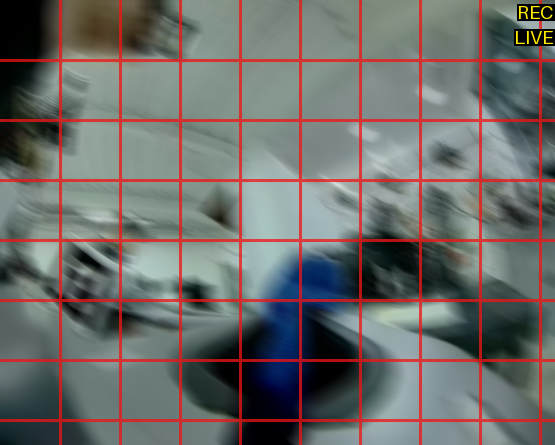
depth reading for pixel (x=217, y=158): 2.18 m
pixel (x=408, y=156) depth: 4.79 m
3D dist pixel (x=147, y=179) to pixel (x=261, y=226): 1.81 m
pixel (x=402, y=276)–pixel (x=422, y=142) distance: 6.89 m
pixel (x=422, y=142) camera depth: 4.32 m
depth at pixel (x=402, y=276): 0.71 m
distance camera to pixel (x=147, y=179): 1.84 m
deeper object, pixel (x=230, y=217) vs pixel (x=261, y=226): pixel (x=230, y=217)
